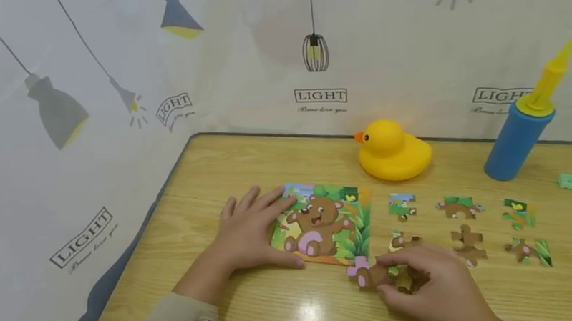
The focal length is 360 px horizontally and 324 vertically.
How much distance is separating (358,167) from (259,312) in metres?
0.298

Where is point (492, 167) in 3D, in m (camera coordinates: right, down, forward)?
(0.327, 0.012, 0.568)

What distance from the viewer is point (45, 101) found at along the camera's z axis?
37.1cm

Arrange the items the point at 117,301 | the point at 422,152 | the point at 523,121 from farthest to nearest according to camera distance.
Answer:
the point at 422,152 > the point at 117,301 > the point at 523,121

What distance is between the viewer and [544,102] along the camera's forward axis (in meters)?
0.457

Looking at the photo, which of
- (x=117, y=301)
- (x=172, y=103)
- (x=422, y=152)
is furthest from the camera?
(x=172, y=103)

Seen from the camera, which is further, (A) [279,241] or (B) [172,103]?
(B) [172,103]

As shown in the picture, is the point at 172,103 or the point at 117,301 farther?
the point at 172,103

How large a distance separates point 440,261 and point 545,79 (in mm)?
277

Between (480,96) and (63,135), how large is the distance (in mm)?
587

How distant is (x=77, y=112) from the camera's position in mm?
410

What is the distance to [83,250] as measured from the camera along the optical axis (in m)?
0.485

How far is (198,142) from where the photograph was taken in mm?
742

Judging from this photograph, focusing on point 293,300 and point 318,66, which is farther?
point 318,66

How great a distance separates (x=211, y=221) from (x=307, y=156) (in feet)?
0.700

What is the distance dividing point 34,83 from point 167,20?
0.240m

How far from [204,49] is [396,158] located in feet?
1.214

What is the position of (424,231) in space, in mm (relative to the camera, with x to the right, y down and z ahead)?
(207, 117, 544)

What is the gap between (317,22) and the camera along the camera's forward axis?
20.29 inches

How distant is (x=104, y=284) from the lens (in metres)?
0.542

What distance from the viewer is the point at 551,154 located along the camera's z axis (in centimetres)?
58.4

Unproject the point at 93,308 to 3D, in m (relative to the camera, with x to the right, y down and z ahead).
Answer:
(-0.270, 0.230, 0.520)

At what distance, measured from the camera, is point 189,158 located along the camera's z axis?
71.9 centimetres
